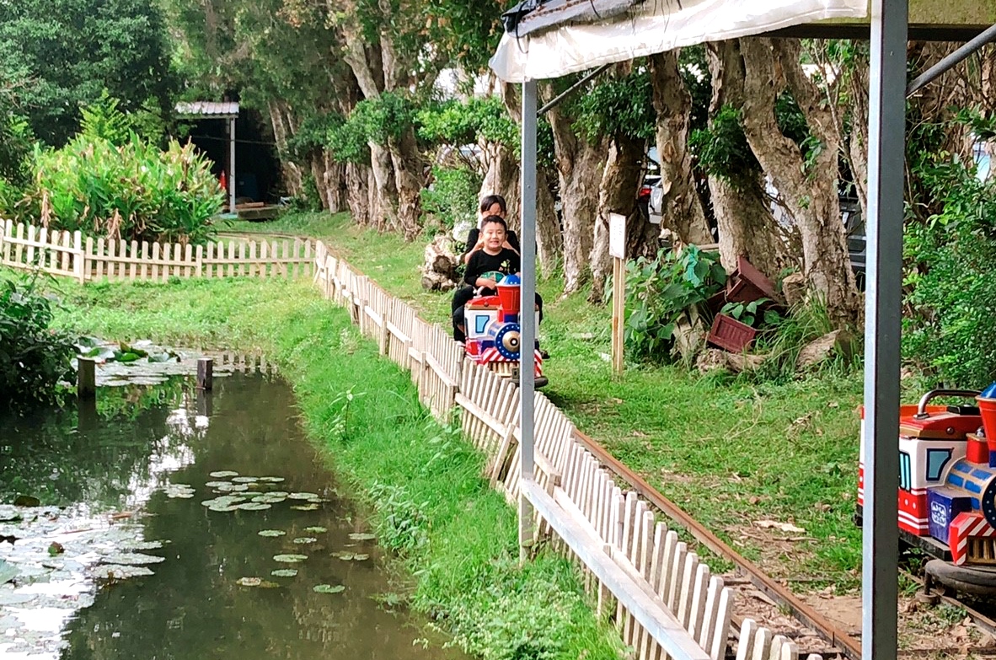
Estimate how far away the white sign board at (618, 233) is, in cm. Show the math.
Edges: (617, 214), (617, 258)
Actual size ≈ 37.5 cm
Size in pixels = 258 - 214 = 44 px
Focal length ≈ 1240 px
Distance from the camera = focal length × actual size / size in pixels = 1240 × 37.5 / 44 = 1056.8 cm
